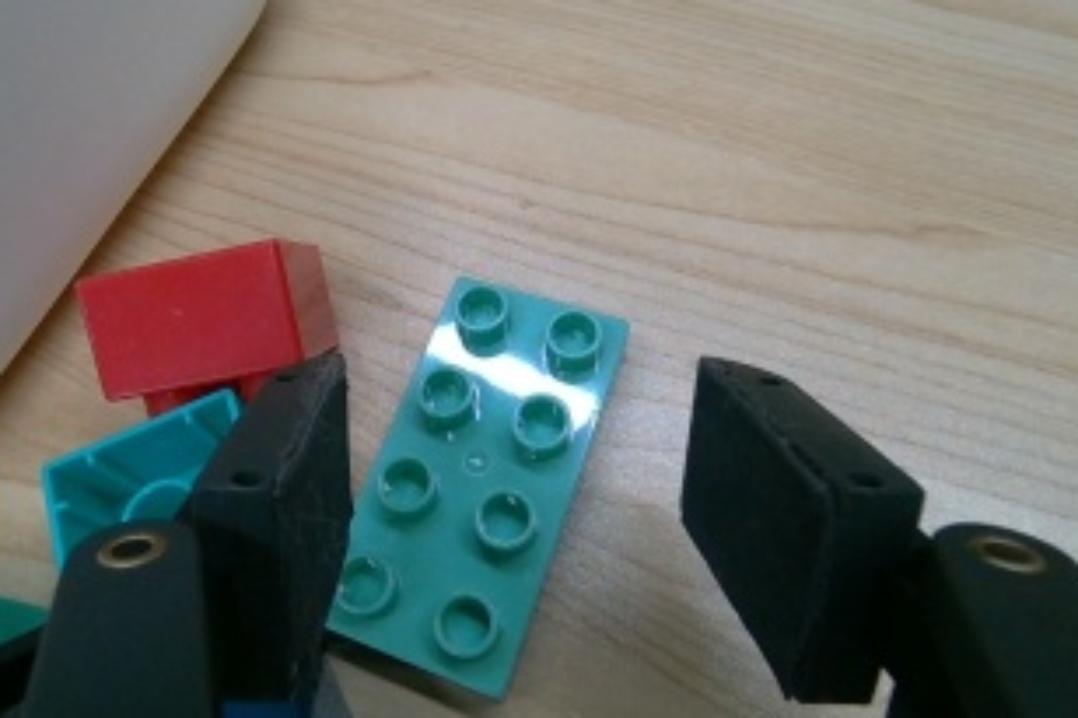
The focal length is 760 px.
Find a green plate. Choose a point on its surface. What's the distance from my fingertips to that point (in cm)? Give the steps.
Where the fingertips would meet: pixel (516, 450), depth ~ 11.2 cm
Green plate: pixel (481, 481), depth ~ 11.9 cm
Forward = object depth - fingertip depth = 11.9 - 11.2 = 0.7 cm
Right of the fingertips ~ -0.5 cm
Down from the fingertips ~ 0.5 cm
Straight-line distance = sqrt(forward**2 + right**2 + down**2) = sqrt(0.7**2 + (-0.5)**2 + 0.5**2) = 1.0 cm
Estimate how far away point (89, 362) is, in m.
0.15
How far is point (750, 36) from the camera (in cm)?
16.1
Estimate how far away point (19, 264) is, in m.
0.13
